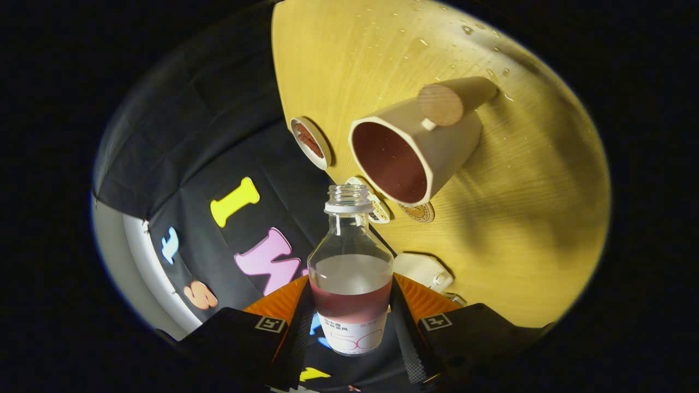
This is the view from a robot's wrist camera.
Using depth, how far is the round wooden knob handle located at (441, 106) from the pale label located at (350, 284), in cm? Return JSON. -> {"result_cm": 12.0}
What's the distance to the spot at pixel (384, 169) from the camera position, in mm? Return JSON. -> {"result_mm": 173}
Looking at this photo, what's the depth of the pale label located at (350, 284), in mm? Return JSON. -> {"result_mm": 98}
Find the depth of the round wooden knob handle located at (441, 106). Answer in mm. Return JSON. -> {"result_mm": 64}
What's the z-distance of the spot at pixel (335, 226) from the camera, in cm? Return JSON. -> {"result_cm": 11.3}
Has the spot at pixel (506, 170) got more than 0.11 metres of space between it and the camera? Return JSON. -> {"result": true}
